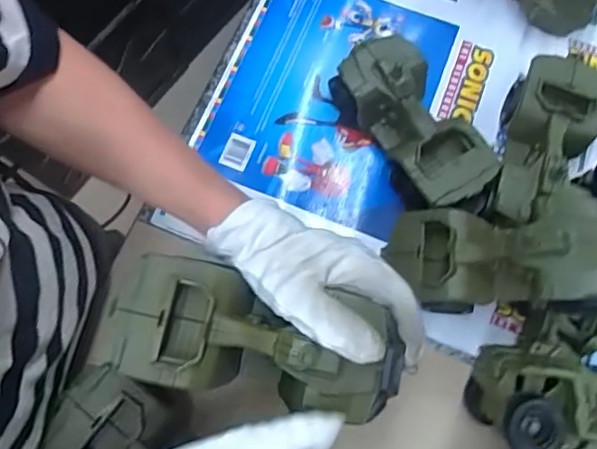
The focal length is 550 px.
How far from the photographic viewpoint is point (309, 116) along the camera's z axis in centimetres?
56.6

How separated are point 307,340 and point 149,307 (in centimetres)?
10.4

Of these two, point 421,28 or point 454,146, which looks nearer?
point 454,146

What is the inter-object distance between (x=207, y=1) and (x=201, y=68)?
0.641 ft

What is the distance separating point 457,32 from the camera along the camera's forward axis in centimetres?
58.7

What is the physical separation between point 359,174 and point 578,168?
0.712 feet

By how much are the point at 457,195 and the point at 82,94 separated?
0.315 meters

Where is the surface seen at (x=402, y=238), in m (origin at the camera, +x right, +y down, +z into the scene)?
(0.090, 0.011, 0.486)

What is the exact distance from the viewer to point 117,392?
445 millimetres

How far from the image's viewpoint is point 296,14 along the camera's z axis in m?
0.595

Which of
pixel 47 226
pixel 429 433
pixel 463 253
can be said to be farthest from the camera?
pixel 429 433

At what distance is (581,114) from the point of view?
0.500 metres

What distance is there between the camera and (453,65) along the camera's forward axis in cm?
58.5

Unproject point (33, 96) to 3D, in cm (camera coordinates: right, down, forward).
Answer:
(-16.5, -8.0, 33.9)

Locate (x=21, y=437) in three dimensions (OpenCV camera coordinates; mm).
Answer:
(-190, 144, 397)

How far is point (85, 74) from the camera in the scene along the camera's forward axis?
1.136ft

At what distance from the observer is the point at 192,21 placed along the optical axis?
1.192 m

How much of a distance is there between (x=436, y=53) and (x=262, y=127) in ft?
0.684

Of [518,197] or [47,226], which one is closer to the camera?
[47,226]

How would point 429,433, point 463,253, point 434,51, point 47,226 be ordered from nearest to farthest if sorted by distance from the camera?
point 47,226 < point 463,253 < point 429,433 < point 434,51

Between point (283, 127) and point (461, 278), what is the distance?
9.11 inches

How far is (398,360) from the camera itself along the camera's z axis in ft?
1.181
